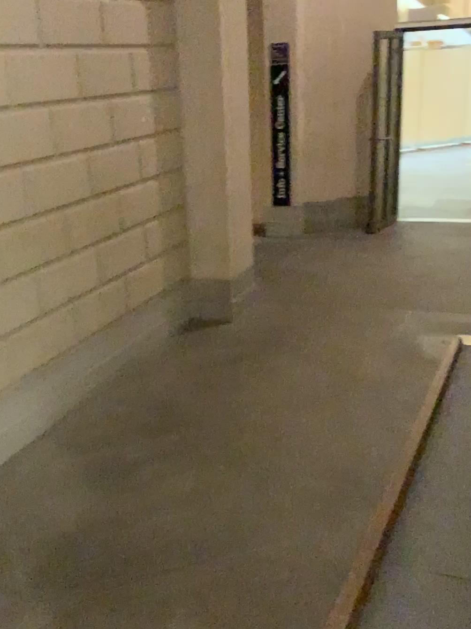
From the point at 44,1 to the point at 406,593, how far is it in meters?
3.42

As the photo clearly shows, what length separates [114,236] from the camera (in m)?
4.99

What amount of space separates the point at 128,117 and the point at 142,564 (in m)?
3.09

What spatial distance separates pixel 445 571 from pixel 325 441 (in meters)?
1.59

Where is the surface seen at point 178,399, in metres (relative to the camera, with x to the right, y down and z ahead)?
(-0.36, 0.53, 4.64)

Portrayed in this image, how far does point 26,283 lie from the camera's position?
13.4 ft

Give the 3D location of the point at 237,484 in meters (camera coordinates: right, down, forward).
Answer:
(0.01, 0.83, 3.65)

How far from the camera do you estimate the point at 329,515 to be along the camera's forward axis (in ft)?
11.1

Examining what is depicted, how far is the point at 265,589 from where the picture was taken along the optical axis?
2.88m

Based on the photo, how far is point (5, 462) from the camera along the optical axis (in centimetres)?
391

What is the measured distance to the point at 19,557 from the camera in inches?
122

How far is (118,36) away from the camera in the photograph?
4857 mm

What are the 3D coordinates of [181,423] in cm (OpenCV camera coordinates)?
(-31, 63, 431)

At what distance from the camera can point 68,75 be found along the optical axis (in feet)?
14.2

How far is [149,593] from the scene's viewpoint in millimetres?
2864
